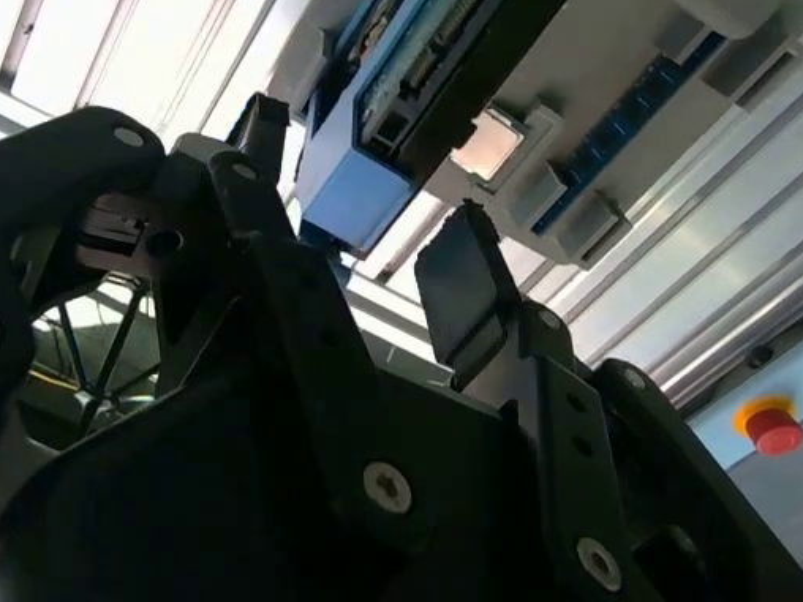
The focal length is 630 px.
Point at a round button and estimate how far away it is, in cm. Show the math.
Pixel: (776, 435)
Endpoints: (754, 442), (794, 420)
Size in the image = sqrt((794 - 754)^2 + (442 - 420)^2) = 46 px
Real size: about 2.7 cm
Depth = focal length * real size / size in the image = 630 * 2.7 / 46 = 37.0 cm
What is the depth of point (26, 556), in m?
0.052
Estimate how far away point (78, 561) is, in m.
0.052
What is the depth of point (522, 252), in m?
0.379
